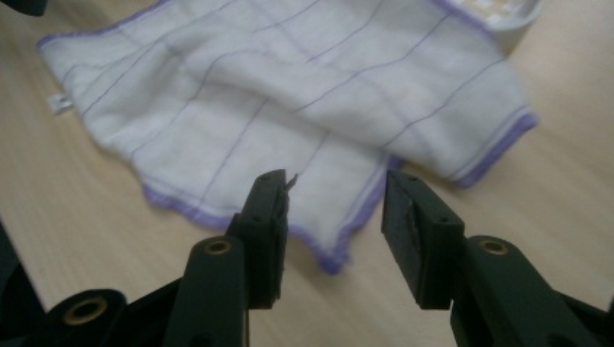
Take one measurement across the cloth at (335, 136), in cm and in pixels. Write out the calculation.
Real size ≈ 25.3 cm
Edge pixels: (93, 136), (519, 136)
Apparent size = 519 - 93 = 426 px
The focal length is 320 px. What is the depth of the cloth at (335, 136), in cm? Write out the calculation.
Depth = focal length · real size / apparent size = 320 · 25.3 / 426 = 19.0 cm
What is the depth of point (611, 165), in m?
0.173
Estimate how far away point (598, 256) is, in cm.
15.2
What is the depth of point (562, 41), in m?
0.216
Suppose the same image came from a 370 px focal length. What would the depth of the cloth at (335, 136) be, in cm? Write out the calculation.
Depth = focal length · real size / apparent size = 370 · 25.3 / 426 = 22.0 cm
